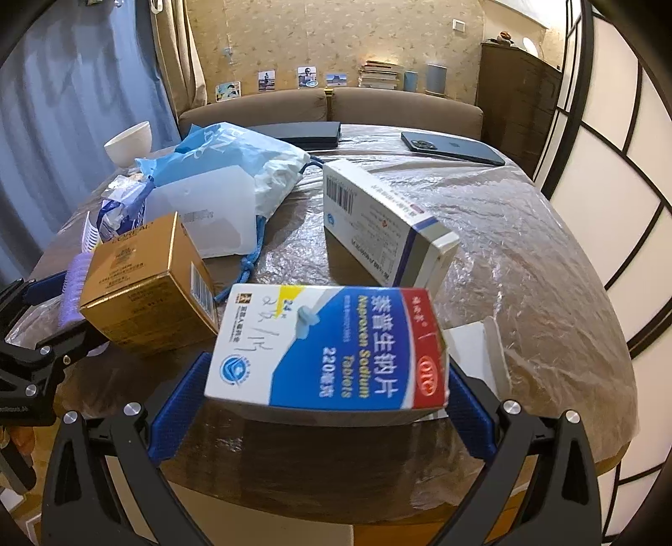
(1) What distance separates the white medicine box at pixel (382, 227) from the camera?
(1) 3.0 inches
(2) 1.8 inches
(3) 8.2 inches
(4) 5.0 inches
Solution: 4
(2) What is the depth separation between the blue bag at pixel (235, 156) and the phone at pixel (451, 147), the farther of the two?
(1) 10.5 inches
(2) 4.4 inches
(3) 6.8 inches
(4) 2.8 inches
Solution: 2
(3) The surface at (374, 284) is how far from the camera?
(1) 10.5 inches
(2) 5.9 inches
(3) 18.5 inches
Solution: 2
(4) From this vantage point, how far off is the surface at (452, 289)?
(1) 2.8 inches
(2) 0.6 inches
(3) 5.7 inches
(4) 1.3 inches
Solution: 3
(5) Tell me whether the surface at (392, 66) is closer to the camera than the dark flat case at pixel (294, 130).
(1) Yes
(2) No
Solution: 2
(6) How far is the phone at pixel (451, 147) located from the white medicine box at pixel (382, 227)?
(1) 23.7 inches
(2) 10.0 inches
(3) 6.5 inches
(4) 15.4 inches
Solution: 2
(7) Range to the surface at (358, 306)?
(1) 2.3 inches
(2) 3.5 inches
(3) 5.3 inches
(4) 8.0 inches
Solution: 2
